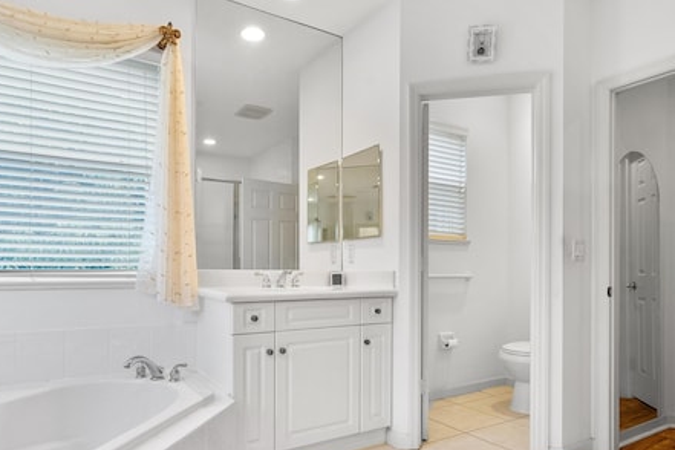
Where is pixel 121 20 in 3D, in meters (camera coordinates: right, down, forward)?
(-1.13, -1.06, 2.42)

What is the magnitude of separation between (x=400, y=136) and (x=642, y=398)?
2.56m

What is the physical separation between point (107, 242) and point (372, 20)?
203 centimetres

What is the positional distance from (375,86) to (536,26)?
0.90 m

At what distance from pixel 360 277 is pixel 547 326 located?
1041 mm

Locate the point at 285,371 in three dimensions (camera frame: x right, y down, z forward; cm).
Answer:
(-26, 71, 217)

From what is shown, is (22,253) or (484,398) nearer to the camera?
(22,253)

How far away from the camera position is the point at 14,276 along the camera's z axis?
2.07 meters

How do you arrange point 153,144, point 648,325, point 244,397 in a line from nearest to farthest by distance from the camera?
1. point 244,397
2. point 153,144
3. point 648,325

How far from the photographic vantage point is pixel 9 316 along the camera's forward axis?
2.00 metres

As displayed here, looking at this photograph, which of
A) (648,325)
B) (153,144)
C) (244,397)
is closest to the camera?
(244,397)

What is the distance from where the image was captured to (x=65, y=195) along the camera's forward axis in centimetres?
224

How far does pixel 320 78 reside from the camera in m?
3.10

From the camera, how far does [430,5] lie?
2673mm

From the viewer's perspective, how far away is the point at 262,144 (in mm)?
2847

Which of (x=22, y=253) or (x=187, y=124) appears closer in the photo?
(x=22, y=253)

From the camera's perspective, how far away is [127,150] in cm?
243

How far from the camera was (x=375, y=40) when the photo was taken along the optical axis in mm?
2865

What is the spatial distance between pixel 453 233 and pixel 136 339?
237cm

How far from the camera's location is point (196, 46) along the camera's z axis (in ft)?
8.59

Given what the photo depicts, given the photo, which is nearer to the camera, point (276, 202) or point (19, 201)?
point (19, 201)

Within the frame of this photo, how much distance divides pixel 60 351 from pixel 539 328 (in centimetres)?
239

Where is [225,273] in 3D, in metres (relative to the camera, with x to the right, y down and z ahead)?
(-0.65, 0.28, 2.63)
